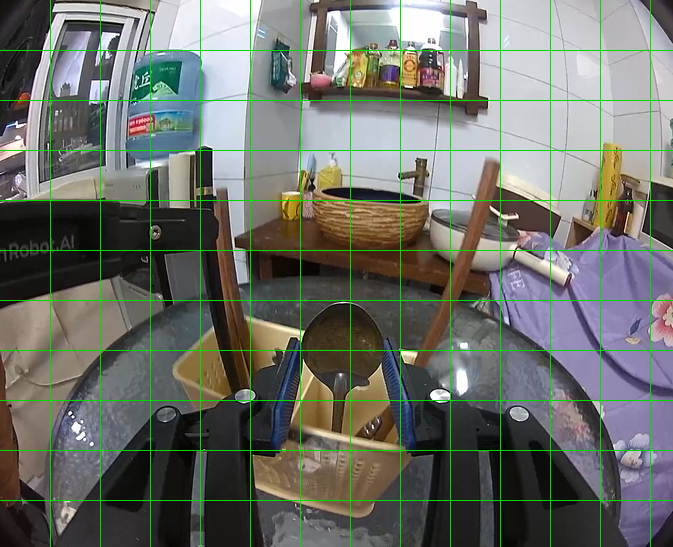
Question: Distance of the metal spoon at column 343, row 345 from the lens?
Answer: About 11.7 cm.

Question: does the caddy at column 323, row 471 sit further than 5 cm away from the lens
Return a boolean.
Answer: True

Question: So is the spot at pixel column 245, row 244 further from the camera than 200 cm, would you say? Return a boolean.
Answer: False

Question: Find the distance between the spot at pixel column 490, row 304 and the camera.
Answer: About 65.0 cm.

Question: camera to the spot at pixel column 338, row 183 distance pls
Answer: About 110.3 cm.

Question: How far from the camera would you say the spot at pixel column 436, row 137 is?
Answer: About 94.3 cm.

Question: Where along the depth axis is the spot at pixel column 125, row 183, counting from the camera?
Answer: About 62.7 cm.

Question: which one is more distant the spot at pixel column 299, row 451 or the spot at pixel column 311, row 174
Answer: The spot at pixel column 311, row 174.

